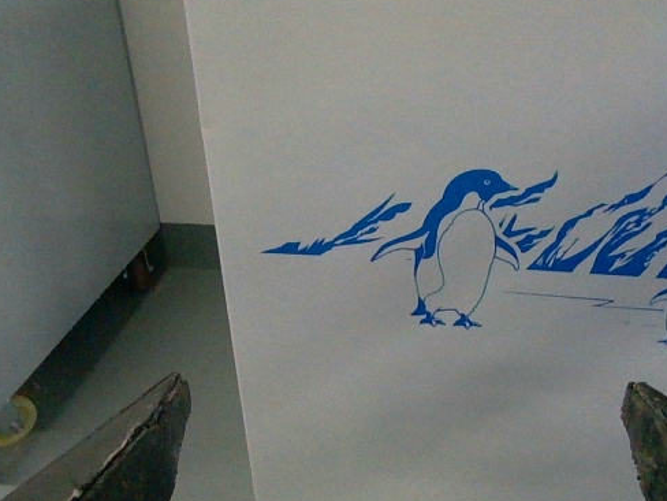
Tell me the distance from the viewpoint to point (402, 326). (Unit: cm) 42.9 centimetres
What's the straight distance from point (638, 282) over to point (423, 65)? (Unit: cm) 21.3 centimetres
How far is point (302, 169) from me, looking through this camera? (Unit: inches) 15.1 inches
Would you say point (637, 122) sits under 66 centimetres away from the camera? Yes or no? yes
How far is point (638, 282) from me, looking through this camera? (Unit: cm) 37.4 centimetres
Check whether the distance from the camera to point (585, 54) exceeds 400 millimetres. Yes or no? no
